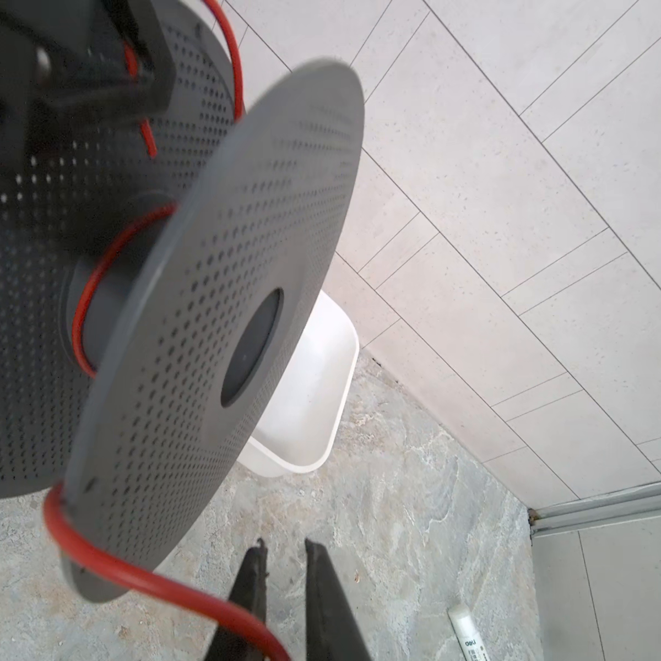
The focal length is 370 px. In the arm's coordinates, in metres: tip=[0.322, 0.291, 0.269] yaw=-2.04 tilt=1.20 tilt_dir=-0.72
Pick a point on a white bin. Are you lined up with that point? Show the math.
White bin: at (309, 401)
Going straight down, the gripper lands at: (93, 633)
Error right in the picture ≈ 0.190 m
Error up in the picture ≈ 0.230 m
Picture right, in the arm's axes = (cos(yaw), sin(yaw)) = (cos(-2.04), sin(-2.04)) = (-0.452, -0.892)
Picture up, in the arm's axes = (-sin(yaw), cos(yaw)) = (0.892, -0.452)
Move = error right · picture right + error up · picture up = 0.190 · (-0.452, -0.892) + 0.230 · (0.892, -0.452) = (0.119, -0.273) m
New position = tip + move = (0.322, 0.291) + (0.119, -0.273) = (0.441, 0.018) m
Length of the move = √(0.119² + (-0.273)²) = 0.298 m
Lined up (within 0.02 m)? 0.298 ≥ 0.02, so no
